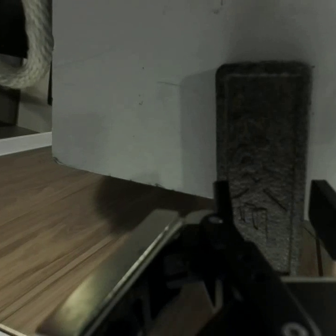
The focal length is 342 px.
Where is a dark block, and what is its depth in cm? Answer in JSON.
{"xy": [262, 135], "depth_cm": 17.7}
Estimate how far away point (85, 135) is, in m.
0.248
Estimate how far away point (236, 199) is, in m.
0.186
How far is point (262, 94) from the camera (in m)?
0.174
